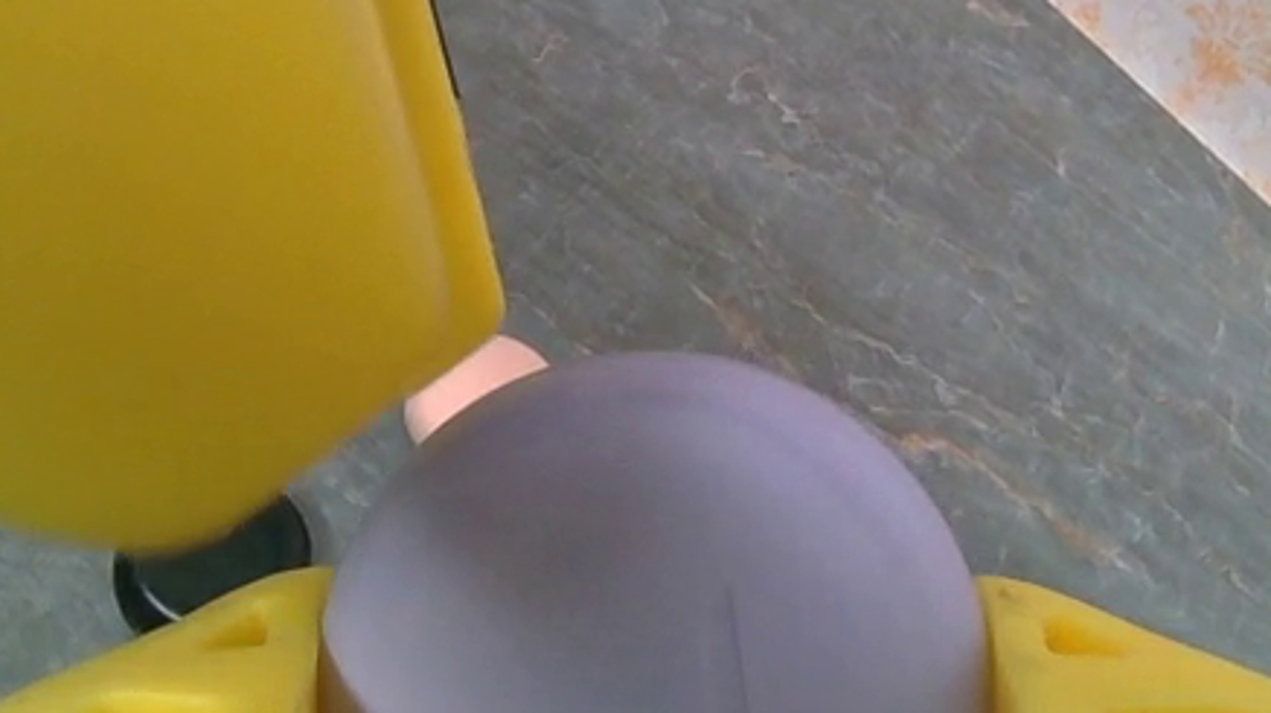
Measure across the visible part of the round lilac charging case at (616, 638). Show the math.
Real size: about 4.6 cm
Edge pixels: (327, 638), (984, 638)
Size in the image = 984 - 327 = 657 px
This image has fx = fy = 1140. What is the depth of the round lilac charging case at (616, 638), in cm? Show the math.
Distance = focal length * real size / size in the image = 1140 * 4.6 / 657 = 8.0 cm
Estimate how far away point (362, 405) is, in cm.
6.2
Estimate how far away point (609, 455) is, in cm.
7.8
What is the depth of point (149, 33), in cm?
4.8
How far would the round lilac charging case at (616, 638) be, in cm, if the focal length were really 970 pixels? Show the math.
Distance = focal length * real size / size in the image = 970 * 4.6 / 657 = 6.8 cm
